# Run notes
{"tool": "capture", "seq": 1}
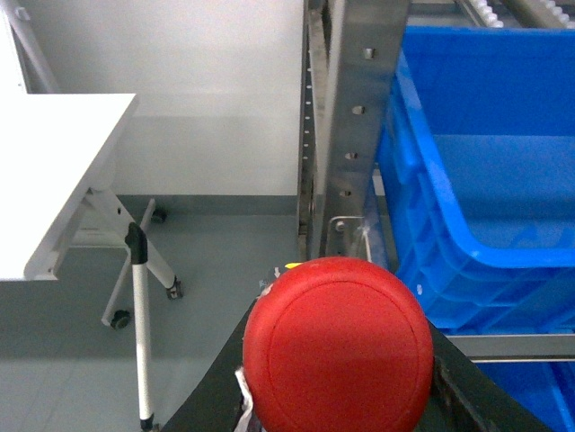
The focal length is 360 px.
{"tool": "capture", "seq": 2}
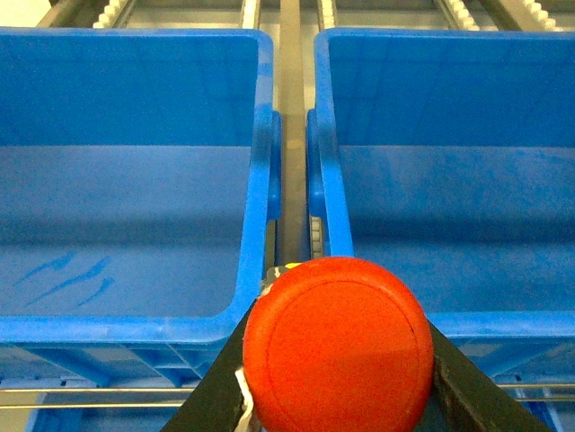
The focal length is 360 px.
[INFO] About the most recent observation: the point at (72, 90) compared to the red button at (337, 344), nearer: red button at (337, 344)
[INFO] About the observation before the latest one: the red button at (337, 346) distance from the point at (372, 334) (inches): 0.3
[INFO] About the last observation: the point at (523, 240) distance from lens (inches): 16.7
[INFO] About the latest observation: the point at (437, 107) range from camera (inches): 17.4
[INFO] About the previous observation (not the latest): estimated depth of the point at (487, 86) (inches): 18.9
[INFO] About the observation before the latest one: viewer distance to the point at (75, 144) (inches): 26.1
